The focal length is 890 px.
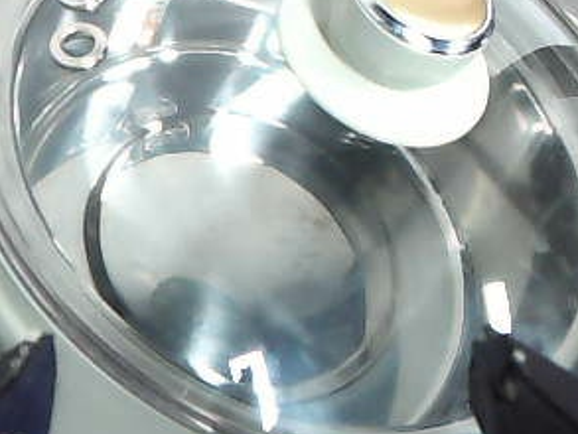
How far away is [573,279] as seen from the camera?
0.316 m

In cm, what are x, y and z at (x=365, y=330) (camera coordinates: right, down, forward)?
(3.3, 4.9, 38.8)

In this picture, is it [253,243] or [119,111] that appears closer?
[119,111]

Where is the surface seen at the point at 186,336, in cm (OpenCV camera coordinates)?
(-4.1, 4.8, 36.1)

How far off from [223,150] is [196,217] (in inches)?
1.34

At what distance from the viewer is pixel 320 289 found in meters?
0.397

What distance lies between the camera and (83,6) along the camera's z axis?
0.300 meters

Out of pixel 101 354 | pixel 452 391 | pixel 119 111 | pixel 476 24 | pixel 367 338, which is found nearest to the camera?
pixel 101 354

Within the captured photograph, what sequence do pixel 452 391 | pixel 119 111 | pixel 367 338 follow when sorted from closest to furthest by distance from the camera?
pixel 452 391 < pixel 119 111 < pixel 367 338

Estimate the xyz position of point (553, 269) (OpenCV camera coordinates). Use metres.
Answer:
(0.096, 0.019, 0.331)

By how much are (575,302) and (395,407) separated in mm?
76

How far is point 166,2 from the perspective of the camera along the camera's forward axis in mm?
335

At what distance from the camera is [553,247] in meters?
0.337

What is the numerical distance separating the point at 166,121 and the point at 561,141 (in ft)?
0.523

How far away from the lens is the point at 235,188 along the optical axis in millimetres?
404

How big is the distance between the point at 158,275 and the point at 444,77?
0.162 m

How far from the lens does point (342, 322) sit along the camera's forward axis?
39.0cm

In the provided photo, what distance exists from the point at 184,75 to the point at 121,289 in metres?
0.090

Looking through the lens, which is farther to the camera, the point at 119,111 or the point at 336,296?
the point at 336,296

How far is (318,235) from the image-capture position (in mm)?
410

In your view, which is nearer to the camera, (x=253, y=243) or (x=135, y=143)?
(x=135, y=143)

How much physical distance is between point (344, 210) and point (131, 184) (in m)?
0.100

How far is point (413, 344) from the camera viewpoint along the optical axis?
368 millimetres
